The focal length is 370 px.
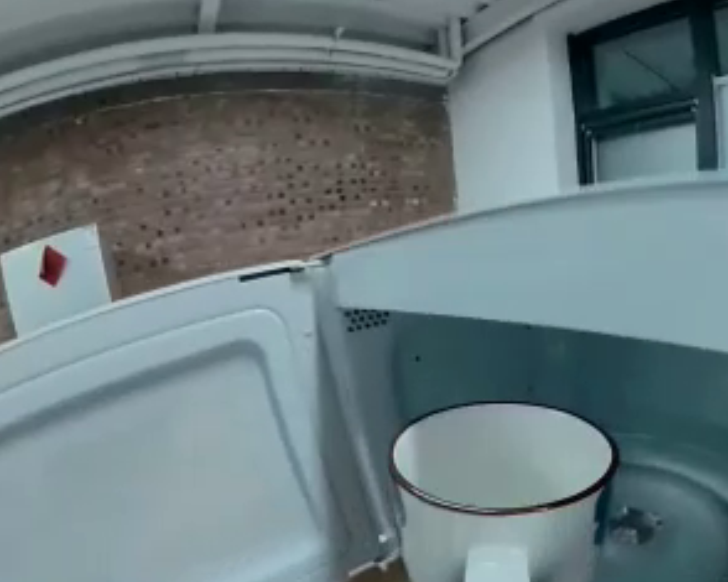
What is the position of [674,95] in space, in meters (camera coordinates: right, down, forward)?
(1.775, -1.410, 1.866)

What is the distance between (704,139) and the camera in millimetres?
1704

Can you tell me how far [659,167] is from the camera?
6.696 ft

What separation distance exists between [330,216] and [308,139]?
610 mm

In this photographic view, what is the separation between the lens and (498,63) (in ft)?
9.376

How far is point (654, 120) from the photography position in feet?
6.639

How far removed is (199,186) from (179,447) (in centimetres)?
286.8

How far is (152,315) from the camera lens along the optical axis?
9.32 inches

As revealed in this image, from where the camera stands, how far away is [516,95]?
9.002 feet

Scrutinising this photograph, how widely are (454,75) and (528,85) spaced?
0.746 metres

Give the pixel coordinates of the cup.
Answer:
(501, 476)

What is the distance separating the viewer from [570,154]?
2.521 m

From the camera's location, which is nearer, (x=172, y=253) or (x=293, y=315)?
(x=293, y=315)

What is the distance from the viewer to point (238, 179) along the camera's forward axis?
2.887 m

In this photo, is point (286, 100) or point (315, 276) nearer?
point (315, 276)

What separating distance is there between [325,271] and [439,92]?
3.730 meters

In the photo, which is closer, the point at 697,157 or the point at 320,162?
the point at 697,157

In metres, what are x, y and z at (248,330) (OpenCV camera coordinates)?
(-0.074, 0.023, 0.255)
